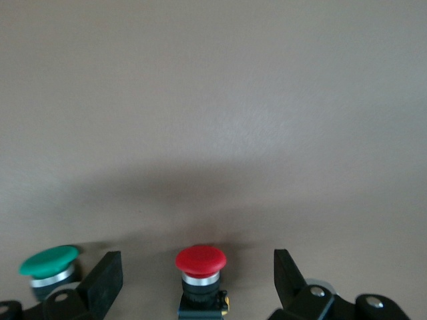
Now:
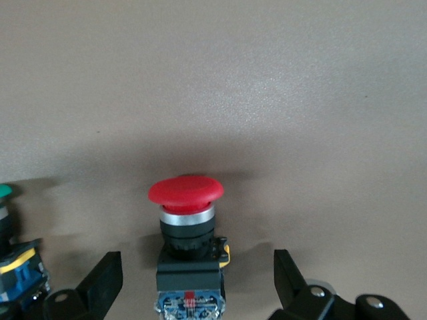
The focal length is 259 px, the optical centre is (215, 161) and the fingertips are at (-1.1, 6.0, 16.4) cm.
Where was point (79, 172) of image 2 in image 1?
[124, 238]
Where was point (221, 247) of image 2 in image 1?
[223, 299]
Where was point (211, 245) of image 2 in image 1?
[216, 297]
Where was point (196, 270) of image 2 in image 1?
[205, 317]
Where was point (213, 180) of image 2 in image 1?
[219, 251]
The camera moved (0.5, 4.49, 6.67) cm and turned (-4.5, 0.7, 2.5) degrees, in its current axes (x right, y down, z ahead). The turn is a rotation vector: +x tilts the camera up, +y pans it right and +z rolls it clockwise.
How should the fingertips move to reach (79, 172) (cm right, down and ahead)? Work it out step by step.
In image 1: (124, 238)
Lens distortion: small
Without the rotation = (124, 238) rotated by (4.5, -0.7, -2.5) degrees = (125, 220)
Shift in y = 220 − 172 = 48 px
Pixels from centre = 220 − 161 = 59 px
Depth = (focal length × move down − pixels from centre × move ahead) / shift = (259 × 4.49 − 59 × 6.67) / 48 = (1162.91 − 393.53) / 48 = 769.38 / 48 = 16.0 cm
Right of the camera = (x − centre x) × depth / focal length = (79 − 215) × 16.0 / 259 = -8.4 cm
Down from the camera = (y − centre y) × depth / focal length = (172 − 161) × 16.0 / 259 = 0.7 cm
From the fingertips = (right, down, depth) − fingertips = (-8.4, 0.7, 16.0) − (-1.1, 6.0, 16.4) = (-7.3, -5.3, -0.4) cm
Would closing now pinch that exact spot? no
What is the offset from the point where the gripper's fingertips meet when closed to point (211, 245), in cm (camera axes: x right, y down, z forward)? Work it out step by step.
In image 1: (216, 297)
Lens distortion: small
Without the rotation = (216, 297) rotated by (4.5, -0.7, -2.5) degrees = (218, 272)
Shift in y = 272 − 245 = 27 px
Pixels from centre = 272 − 161 = 111 px
Depth = (focal length × move down − pixels from centre × move ahead) / shift = (259 × 4.49 − 111 × 6.67) / 27 = (1162.91 − 740.37) / 27 = 422.54 / 27 = 15.6 cm
Right of the camera = (x − centre x) × depth / focal length = (211 − 215) × 15.6 / 259 = -0.2 cm
Down from the camera = (y − centre y) × depth / focal length = (245 − 161) × 15.6 / 259 = 5.1 cm
From the fingertips = (right, down, depth) − fingertips = (-0.2, 5.1, 15.6) − (-1.1, 6.0, 16.4) = (0.9, -0.9, -0.8) cm
Would closing now pinch that exact spot? yes
